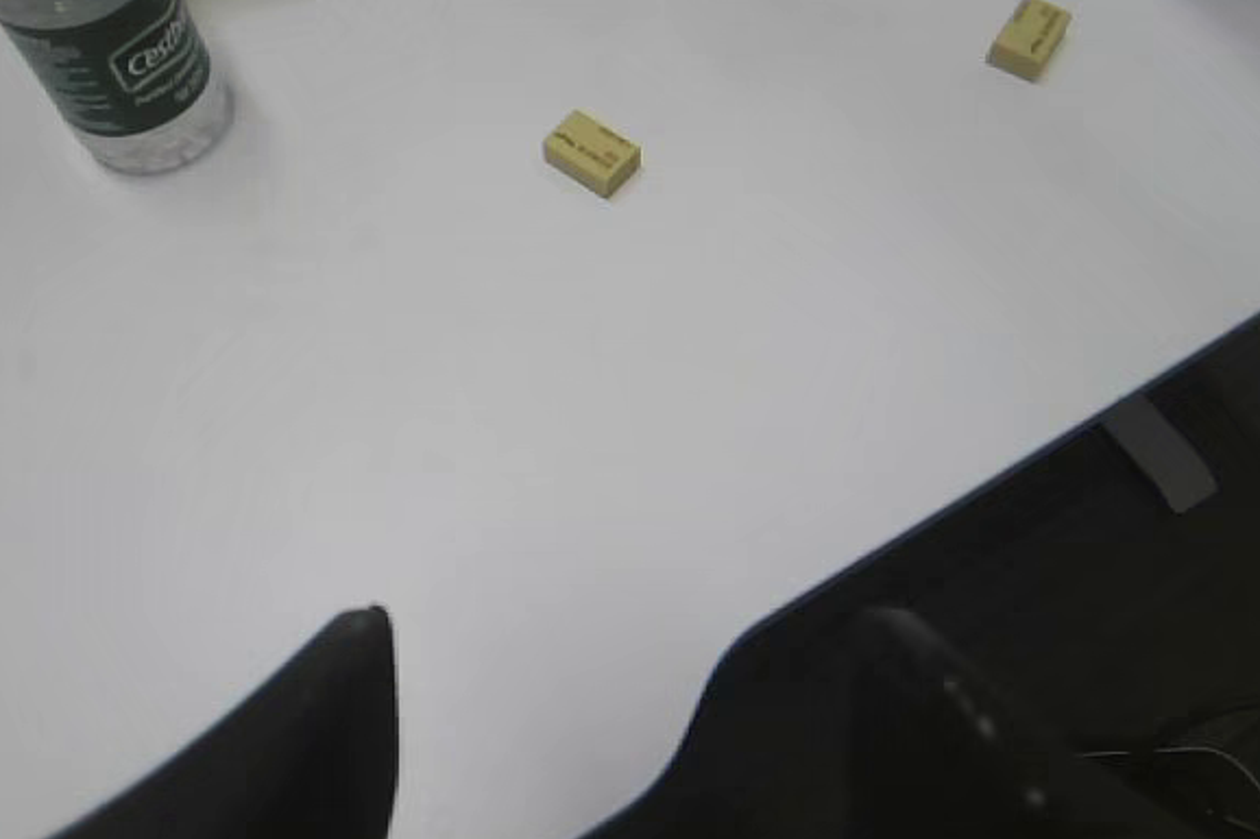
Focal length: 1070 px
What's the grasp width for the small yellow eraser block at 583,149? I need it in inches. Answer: Approximately 0.9 in.
